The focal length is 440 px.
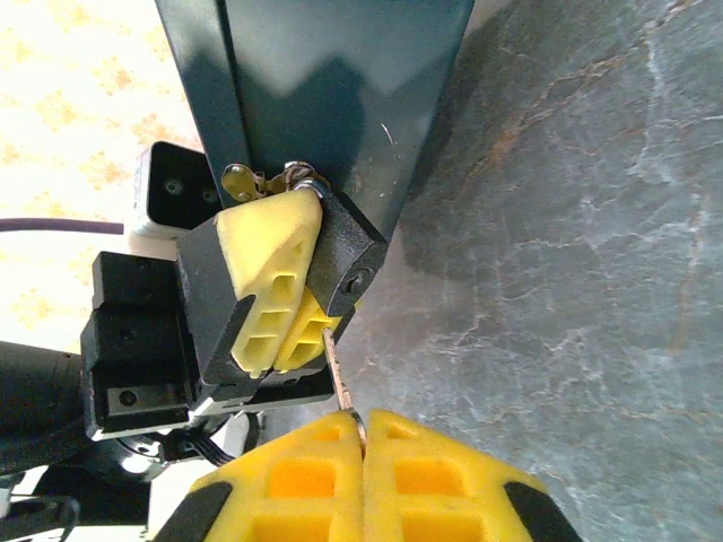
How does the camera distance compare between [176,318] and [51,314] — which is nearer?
[176,318]

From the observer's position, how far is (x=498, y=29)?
0.192 metres

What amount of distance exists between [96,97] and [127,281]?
24.15 inches

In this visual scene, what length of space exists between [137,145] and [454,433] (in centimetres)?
66.7

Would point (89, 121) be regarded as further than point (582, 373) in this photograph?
Yes

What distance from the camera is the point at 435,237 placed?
0.219 metres

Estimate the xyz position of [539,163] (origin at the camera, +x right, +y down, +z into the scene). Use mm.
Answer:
(64, -39, 163)

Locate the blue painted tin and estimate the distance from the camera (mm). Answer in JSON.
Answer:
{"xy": [328, 90], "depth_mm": 133}

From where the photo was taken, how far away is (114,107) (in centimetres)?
65.1

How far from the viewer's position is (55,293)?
63.5 cm

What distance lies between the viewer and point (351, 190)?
0.169m

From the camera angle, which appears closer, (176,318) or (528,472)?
(528,472)

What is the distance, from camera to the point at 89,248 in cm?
64.9

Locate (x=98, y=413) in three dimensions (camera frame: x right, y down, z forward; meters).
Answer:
(-0.091, 0.050, 0.149)

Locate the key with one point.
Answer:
(334, 366)

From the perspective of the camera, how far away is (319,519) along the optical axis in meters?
0.058

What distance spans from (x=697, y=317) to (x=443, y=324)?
4.24 inches

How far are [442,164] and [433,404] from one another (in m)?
0.117

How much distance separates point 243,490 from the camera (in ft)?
0.205
